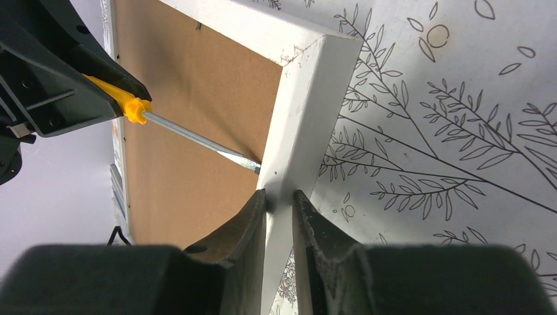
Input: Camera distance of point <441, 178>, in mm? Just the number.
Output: 105
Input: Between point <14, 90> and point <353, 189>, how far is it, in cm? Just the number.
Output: 24
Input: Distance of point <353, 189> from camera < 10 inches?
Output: yes
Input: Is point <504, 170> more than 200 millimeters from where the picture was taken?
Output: no
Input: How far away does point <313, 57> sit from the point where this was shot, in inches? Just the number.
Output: 4
